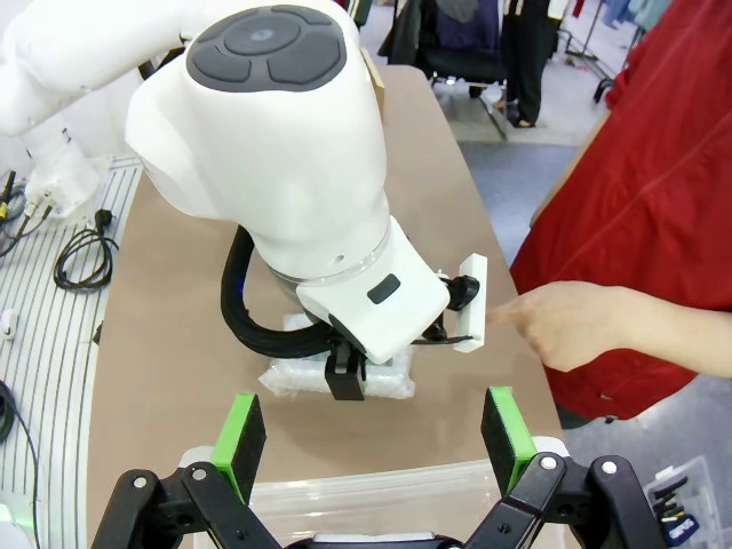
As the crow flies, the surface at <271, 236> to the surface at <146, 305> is 0.42 m.
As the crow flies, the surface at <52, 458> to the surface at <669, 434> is 1.99 m.
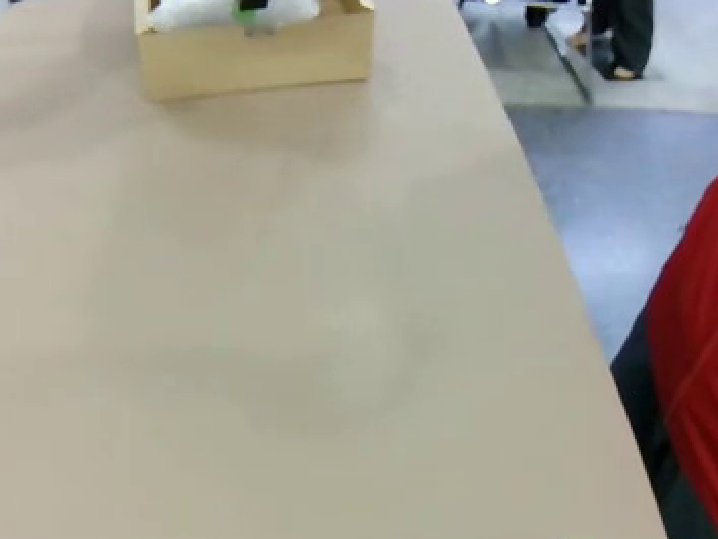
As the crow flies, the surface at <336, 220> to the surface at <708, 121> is 2.19 m.
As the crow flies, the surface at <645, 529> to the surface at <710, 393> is 0.20 m.
